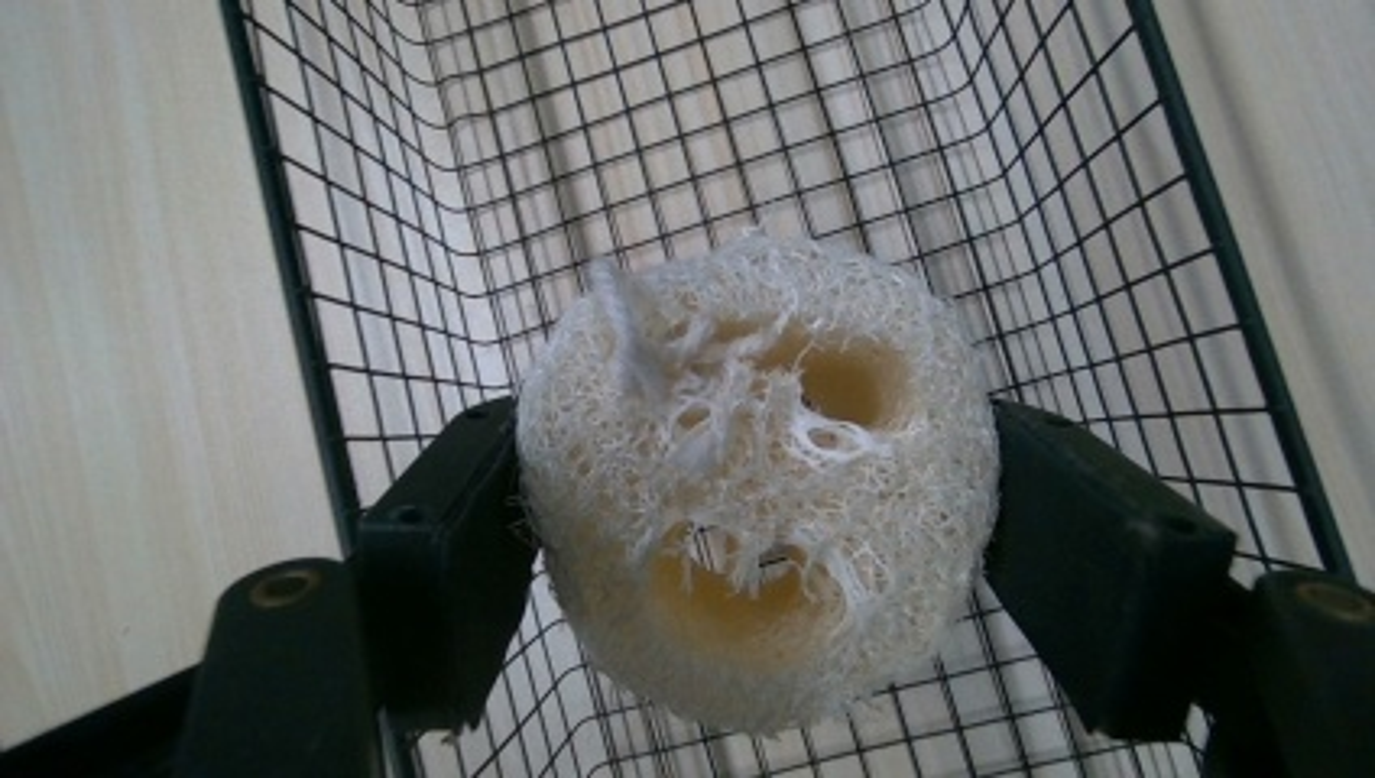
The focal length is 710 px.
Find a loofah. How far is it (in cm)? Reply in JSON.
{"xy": [757, 436], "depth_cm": 7.8}
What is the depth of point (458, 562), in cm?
6.9
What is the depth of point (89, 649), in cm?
21.0
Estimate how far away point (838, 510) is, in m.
0.078
